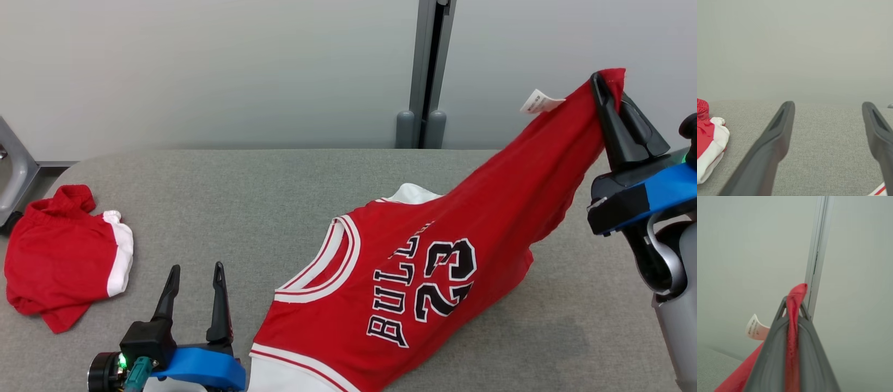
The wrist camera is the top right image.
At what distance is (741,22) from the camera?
0.712 meters

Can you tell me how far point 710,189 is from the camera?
0.253 metres

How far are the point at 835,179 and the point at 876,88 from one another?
542mm

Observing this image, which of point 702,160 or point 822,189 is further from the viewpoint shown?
point 702,160

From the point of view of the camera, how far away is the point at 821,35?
2.138ft

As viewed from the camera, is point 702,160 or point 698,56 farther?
point 698,56

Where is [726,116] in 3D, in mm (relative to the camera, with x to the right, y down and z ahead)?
(-149, 41, 431)

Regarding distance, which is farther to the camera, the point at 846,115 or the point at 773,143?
the point at 846,115

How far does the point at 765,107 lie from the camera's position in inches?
18.14

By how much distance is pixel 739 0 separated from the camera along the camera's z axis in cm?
67.8

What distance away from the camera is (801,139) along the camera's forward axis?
325 mm

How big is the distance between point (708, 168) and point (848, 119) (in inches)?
10.15

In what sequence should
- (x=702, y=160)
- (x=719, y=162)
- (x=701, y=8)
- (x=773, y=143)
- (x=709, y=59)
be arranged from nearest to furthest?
1. (x=773, y=143)
2. (x=702, y=160)
3. (x=719, y=162)
4. (x=701, y=8)
5. (x=709, y=59)

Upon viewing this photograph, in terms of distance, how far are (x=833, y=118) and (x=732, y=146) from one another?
0.200m

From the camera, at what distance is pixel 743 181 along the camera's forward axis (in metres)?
0.064

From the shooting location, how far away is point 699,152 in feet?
0.912

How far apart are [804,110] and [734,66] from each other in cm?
48.2

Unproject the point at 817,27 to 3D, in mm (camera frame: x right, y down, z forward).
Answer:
(82, -259, 643)

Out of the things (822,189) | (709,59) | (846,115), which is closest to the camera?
(822,189)

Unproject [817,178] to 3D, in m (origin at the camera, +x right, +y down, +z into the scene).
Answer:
(0.031, 0.112, 0.245)

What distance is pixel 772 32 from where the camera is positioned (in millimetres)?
699

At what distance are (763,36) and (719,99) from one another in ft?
1.230

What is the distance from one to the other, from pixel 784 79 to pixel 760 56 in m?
0.128
